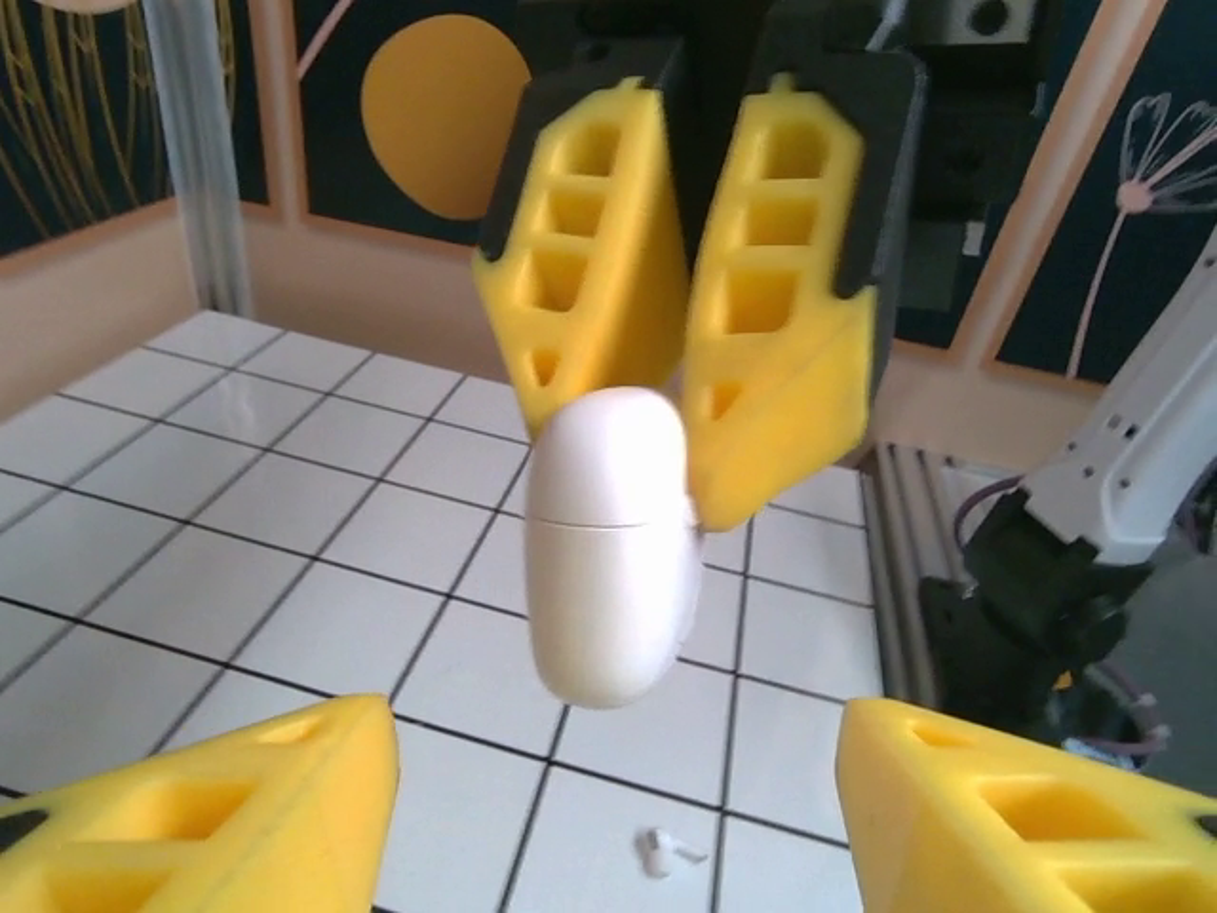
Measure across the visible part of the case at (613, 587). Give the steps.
Real size: about 4.4 cm
Endpoints: (613, 388), (613, 706)
Size in pixels = 706 - 388 = 318 px
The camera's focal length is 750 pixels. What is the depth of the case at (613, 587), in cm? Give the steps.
Distance = focal length * real size / size in pixels = 750 * 4.4 / 318 = 10.4 cm
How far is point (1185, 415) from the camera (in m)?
0.36
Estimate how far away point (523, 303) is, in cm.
12.3
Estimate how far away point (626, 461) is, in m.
0.10
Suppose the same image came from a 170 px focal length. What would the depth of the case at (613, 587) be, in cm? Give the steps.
Distance = focal length * real size / size in pixels = 170 * 4.4 / 318 = 2.4 cm
